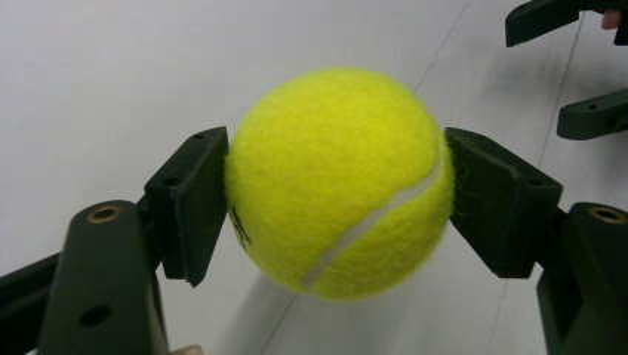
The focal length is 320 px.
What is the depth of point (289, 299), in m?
0.15
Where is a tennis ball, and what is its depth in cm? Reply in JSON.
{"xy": [338, 169], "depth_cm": 7.7}
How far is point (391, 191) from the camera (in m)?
0.08
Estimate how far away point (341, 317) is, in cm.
15.2
